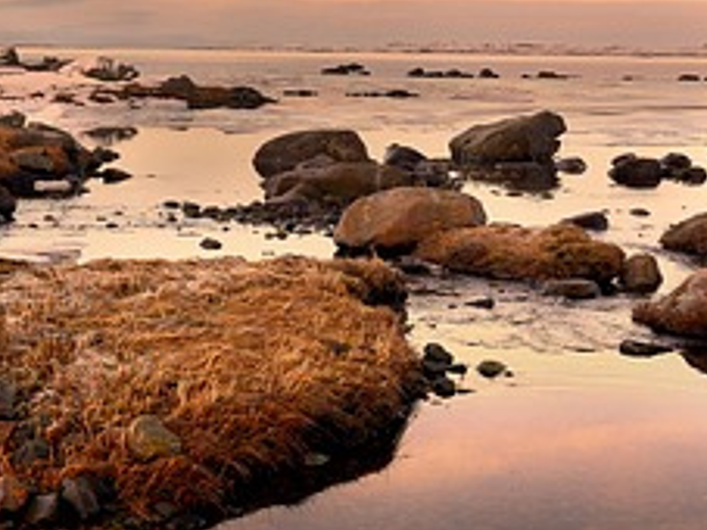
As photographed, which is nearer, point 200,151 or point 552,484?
point 552,484

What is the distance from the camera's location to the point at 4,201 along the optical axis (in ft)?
72.7

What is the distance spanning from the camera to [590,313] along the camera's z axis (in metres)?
15.5

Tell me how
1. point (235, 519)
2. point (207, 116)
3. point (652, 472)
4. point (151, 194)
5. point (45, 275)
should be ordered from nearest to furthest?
1. point (235, 519)
2. point (652, 472)
3. point (45, 275)
4. point (151, 194)
5. point (207, 116)

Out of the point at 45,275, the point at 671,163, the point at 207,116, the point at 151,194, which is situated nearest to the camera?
the point at 45,275

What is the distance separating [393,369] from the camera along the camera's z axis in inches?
456

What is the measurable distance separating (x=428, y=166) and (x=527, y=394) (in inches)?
852

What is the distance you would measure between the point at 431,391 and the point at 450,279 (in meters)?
5.75

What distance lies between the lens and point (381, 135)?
44.7 meters

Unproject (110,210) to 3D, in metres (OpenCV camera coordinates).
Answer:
(-4.39, -0.98, 23.13)

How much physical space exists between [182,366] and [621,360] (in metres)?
4.94

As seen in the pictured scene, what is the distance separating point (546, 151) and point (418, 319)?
22.3 m

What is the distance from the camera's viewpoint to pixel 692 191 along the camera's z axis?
98.1 feet

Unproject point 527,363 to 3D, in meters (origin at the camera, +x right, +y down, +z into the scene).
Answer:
(1.63, 0.93, 12.95)

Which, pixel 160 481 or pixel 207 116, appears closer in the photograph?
pixel 160 481

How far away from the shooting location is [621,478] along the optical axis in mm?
9862

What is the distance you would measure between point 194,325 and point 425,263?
22.1 ft

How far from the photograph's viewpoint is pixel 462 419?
36.1 feet

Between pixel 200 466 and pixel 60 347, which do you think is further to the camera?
pixel 60 347

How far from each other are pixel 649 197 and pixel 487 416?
1817cm

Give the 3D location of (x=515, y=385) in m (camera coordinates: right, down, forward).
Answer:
(1.42, 1.07, 12.13)

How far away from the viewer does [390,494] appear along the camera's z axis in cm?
915

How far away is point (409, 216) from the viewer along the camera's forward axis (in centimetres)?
1913
